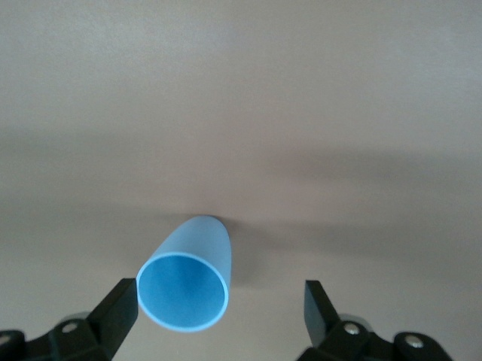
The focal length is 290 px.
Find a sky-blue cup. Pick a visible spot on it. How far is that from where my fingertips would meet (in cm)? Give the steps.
Where the fingertips would meet: pixel (223, 287), depth ≈ 16.4 cm
Sky-blue cup: pixel (187, 274), depth ≈ 30.6 cm
Ahead = object depth − fingertip depth = 30.6 − 16.4 = 14.2 cm
Right of the fingertips ≈ -4.8 cm
Down from the fingertips ≈ 3.9 cm
Total distance = √(ahead² + right² + down²) = √(14.2² + (-4.8)² + 3.9²) = 15.5 cm
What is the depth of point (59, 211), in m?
0.341
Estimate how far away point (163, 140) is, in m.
0.308
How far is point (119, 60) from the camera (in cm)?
28.8
